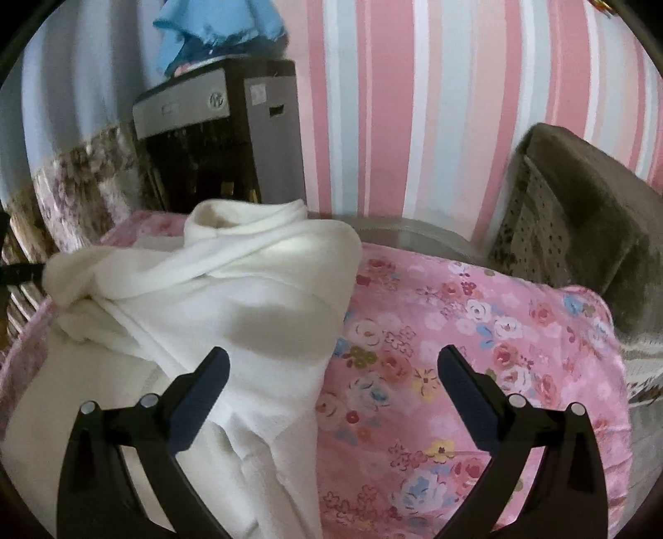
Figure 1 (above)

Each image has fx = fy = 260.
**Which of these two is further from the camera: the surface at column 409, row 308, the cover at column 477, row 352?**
surface at column 409, row 308

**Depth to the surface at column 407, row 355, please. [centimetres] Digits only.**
22.6

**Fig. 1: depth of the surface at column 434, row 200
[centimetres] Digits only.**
71.8

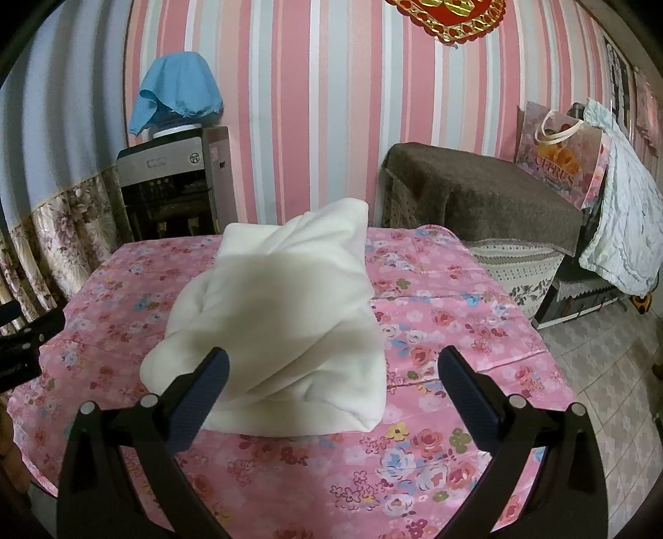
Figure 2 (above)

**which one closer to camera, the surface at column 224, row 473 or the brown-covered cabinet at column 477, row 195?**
surface at column 224, row 473

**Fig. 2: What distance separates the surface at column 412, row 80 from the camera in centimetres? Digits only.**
80.1

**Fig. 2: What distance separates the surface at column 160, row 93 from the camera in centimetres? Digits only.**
53.0

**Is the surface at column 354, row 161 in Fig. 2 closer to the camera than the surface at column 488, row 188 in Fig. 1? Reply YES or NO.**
NO

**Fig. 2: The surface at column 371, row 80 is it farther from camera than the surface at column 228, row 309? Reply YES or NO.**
YES

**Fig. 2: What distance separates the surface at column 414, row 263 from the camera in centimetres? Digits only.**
52.6

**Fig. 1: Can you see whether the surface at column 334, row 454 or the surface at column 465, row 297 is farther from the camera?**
surface at column 465, row 297

